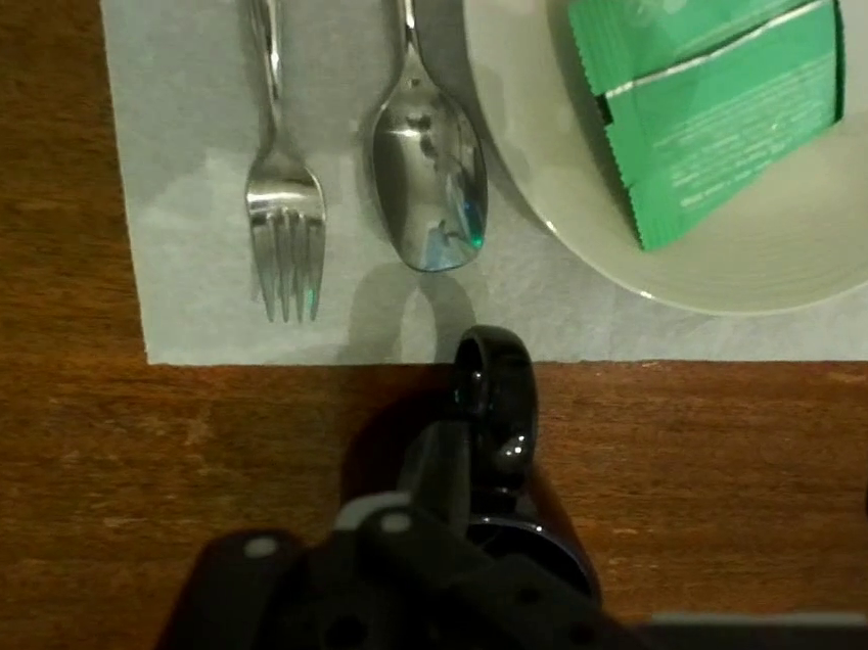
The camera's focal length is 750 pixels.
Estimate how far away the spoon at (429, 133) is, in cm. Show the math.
Physical span ~ 3.3 cm
Edges: (372, 142), (473, 128)
Apparent span = sqrt((473 - 372)**2 + (142 - 128)**2) = 102 px
Distance from the camera = focal length * physical span / apparent span = 750 * 3.3 / 102 = 24.3 cm
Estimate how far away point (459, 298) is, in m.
0.29
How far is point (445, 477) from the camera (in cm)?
13.1
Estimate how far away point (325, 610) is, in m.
0.11
